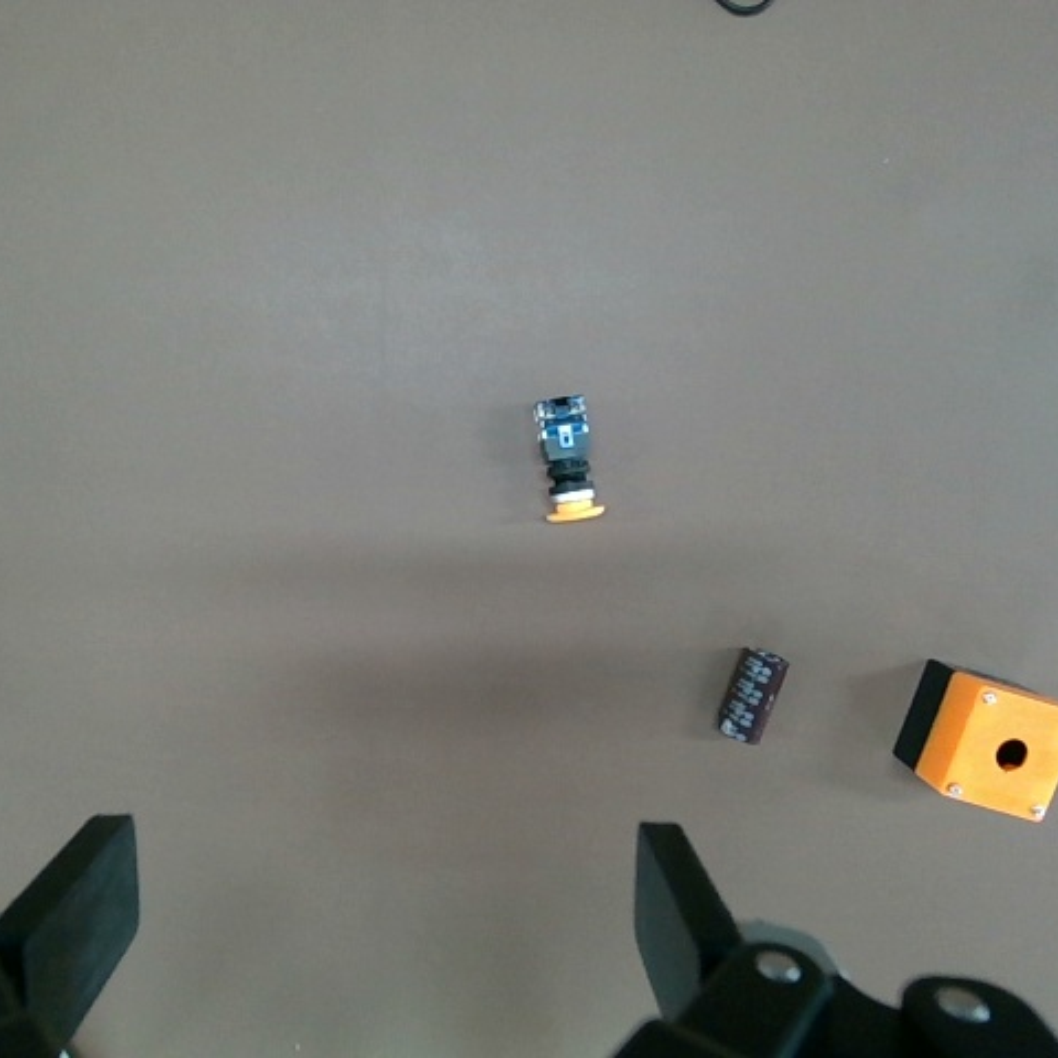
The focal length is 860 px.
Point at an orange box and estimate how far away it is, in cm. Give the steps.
Pixel: (990, 741)
Opposite edges: (963, 801), (1008, 683)
Size in pixels = √((1008 − 963)² + (801 − 683)²) = 126 px
Physical size ≈ 8.2 cm
Depth = focal length × physical size / size in pixels = 860 × 8.2 / 126 = 56.0 cm
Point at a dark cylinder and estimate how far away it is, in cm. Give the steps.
Pixel: (752, 693)
Opposite edges: (734, 739), (767, 651)
Size in pixels = √((767 − 734)² + (739 − 651)²) = 94 px
Physical size ≈ 6.6 cm
Depth = focal length × physical size / size in pixels = 860 × 6.6 / 94 = 60.4 cm
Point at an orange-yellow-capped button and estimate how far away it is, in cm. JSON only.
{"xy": [569, 459], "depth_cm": 55.0}
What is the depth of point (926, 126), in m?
0.548
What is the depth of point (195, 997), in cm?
64.5
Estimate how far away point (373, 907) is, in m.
0.632
